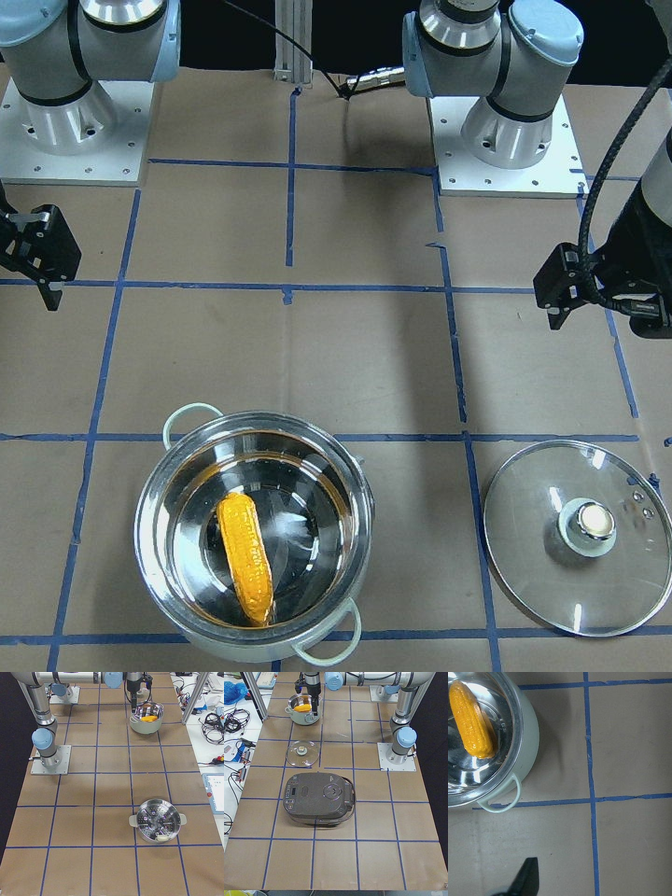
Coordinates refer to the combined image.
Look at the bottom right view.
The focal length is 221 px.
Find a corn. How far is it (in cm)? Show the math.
Location: (472, 721)
Edge pixels: (458, 680), (486, 758)
Size in the image = √((486 − 458)² + (758 − 680)²) = 83 px
True size ≈ 13.8 cm
Depth = focal length × true size / size in the image = 221 × 13.8 / 83 = 36.7 cm
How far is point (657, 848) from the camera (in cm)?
47.3
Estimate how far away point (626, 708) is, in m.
0.453
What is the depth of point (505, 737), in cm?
42.3
